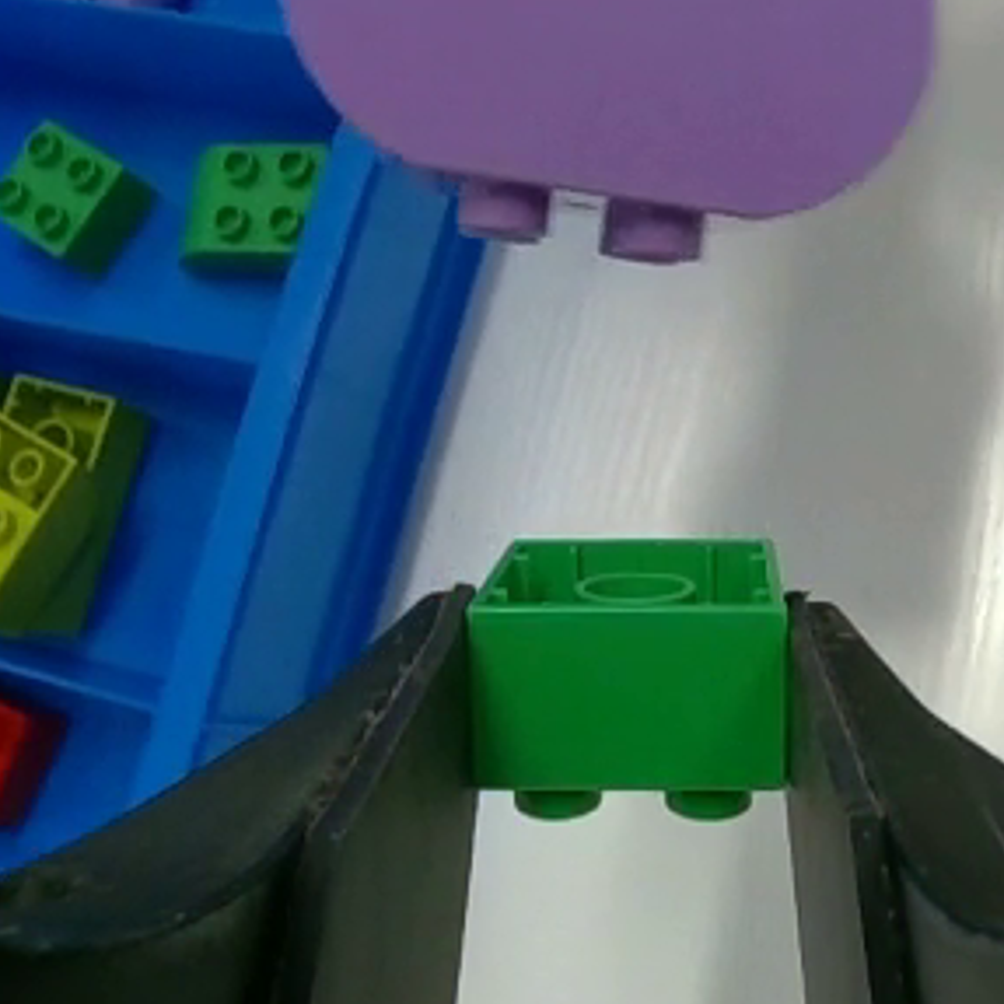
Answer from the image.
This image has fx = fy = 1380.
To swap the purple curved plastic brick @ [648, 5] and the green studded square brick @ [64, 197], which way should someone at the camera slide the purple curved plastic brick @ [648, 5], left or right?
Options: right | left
left
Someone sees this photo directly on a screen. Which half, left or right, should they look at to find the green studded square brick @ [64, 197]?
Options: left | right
left
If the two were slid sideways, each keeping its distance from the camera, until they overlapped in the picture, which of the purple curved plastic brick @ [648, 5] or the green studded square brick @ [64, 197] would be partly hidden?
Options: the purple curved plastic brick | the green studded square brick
the green studded square brick
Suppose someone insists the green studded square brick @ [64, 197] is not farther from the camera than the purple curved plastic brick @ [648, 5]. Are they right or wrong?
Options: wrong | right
wrong
